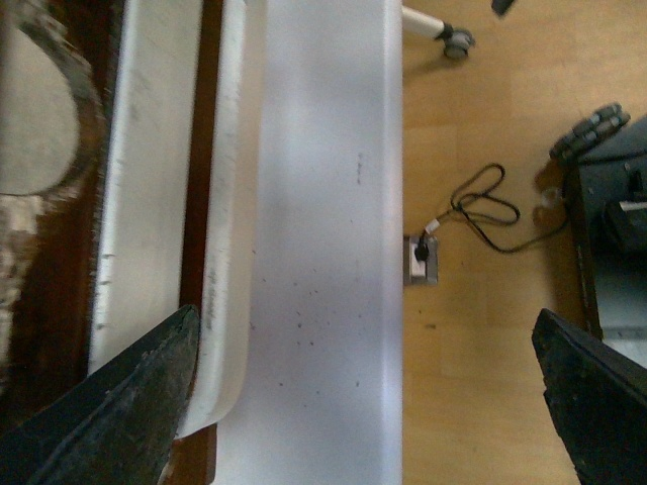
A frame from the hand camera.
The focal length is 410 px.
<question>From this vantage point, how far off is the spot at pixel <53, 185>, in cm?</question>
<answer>9.1 centimetres</answer>
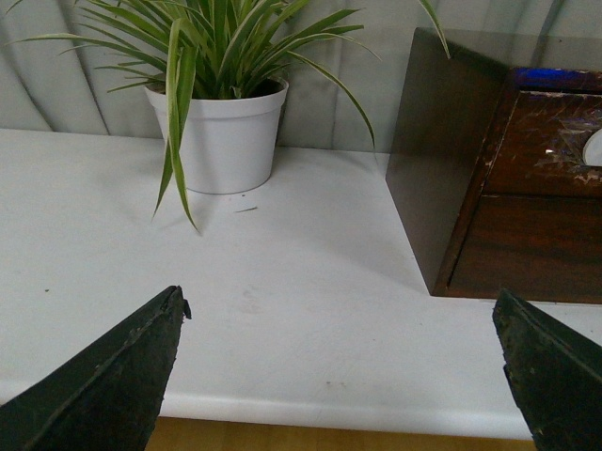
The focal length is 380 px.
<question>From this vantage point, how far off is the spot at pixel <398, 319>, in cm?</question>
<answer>33.4 centimetres</answer>
